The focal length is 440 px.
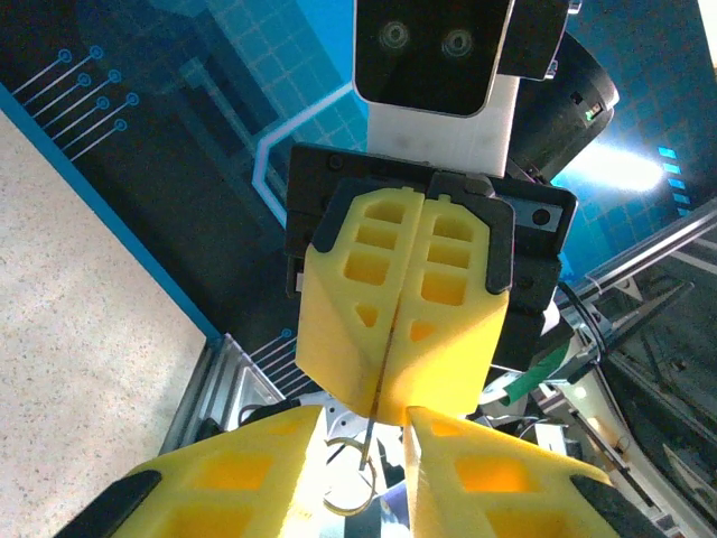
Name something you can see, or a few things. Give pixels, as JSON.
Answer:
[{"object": "key", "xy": [368, 443]}, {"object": "padlock", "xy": [343, 511]}]

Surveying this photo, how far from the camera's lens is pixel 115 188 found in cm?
67.9

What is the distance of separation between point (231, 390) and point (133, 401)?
0.21 meters

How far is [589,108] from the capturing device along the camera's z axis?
20.2cm

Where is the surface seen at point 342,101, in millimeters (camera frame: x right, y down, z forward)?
(-25, -255, 665)

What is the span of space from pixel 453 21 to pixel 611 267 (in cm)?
78.7

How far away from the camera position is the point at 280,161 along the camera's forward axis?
0.69 meters

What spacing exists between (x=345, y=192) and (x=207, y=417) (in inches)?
21.79

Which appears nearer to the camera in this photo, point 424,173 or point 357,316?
point 357,316

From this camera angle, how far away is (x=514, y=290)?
157 mm

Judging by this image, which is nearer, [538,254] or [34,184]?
[538,254]

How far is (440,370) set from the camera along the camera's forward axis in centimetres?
9.2

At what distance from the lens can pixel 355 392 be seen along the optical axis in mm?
91

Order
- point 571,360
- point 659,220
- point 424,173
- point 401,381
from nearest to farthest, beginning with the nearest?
point 401,381 → point 424,173 → point 571,360 → point 659,220

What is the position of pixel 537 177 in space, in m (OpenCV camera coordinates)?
(0.090, -0.046, 0.220)

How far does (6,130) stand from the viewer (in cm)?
54.8

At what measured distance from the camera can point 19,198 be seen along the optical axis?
50.1 cm

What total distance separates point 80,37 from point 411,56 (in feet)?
2.23
